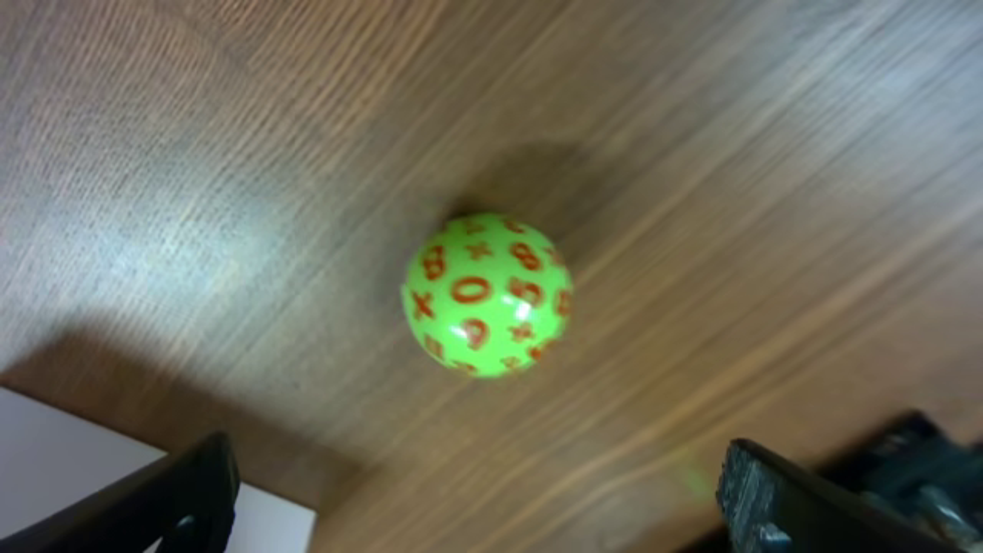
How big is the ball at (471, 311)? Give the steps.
Actual size ≈ 6.1 cm
Edges: (429, 354), (545, 238)
Apparent size = √((545 − 429)² + (354 − 238)²) = 164 px
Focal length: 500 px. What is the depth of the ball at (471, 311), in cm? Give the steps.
Depth = focal length × actual size / apparent size = 500 × 6.1 / 164 = 18.6 cm
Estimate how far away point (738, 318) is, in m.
0.257
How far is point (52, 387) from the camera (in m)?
0.260
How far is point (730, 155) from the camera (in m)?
0.214
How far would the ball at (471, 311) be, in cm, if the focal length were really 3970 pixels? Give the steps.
Depth = focal length × actual size / apparent size = 3970 × 6.1 / 164 = 147.7 cm
